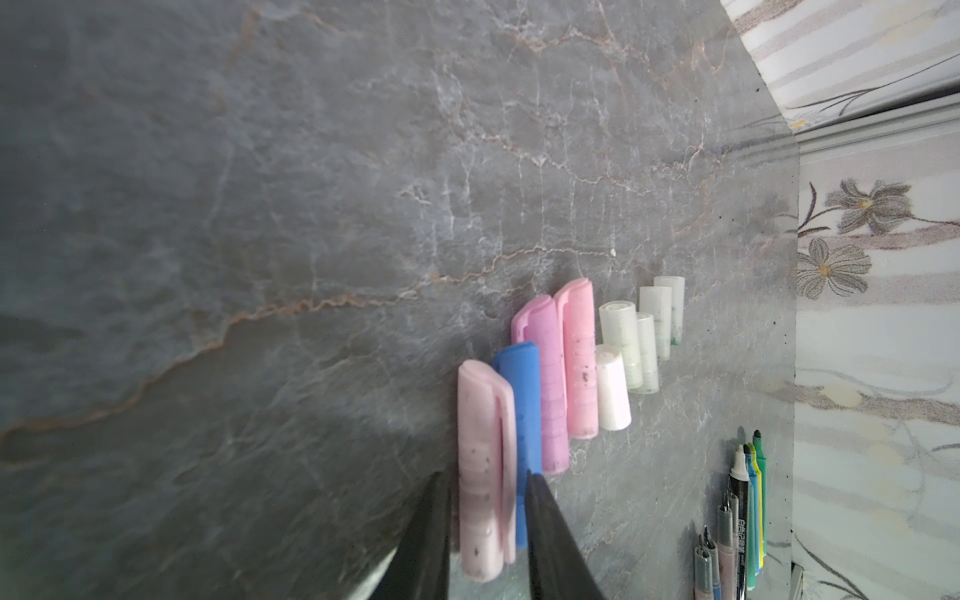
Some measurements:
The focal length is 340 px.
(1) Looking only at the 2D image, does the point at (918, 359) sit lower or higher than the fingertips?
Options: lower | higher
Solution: higher
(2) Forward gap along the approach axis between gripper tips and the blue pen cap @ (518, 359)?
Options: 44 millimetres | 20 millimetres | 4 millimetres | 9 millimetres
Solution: 20 millimetres
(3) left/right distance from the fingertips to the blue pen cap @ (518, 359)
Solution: 9 millimetres right
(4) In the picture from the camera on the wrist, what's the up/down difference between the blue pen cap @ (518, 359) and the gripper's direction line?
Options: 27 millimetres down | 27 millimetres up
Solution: 27 millimetres up
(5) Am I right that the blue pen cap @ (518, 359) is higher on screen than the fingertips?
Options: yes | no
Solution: yes
